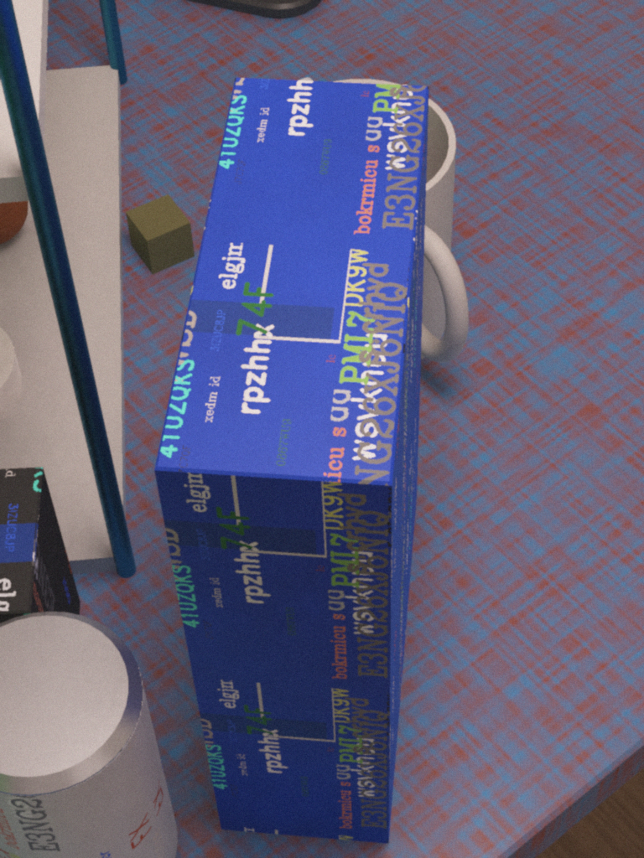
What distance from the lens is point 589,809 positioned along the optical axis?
2.102 ft

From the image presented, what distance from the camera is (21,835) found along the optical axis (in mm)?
524

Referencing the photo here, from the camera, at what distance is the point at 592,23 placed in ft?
2.969

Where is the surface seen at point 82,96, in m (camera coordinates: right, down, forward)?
(-0.128, -0.178, 0.862)

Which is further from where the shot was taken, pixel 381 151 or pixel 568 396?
pixel 568 396

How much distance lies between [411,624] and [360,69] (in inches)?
13.97

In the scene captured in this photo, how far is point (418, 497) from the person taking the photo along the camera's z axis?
2.321ft

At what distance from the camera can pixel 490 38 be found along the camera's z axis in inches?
35.41

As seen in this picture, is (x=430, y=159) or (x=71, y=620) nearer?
(x=71, y=620)

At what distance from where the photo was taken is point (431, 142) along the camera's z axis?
718 millimetres

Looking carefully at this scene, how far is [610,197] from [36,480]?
0.362m

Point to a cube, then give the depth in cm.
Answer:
(160, 234), 77.9 cm

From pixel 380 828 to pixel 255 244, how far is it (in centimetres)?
23.8

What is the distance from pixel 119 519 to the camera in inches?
25.70

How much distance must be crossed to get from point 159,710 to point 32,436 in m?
0.147

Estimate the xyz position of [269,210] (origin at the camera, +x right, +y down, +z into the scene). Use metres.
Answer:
(-0.016, -0.067, 0.491)

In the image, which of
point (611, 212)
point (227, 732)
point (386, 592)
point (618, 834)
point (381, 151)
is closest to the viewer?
point (386, 592)

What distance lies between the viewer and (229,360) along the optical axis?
0.454m
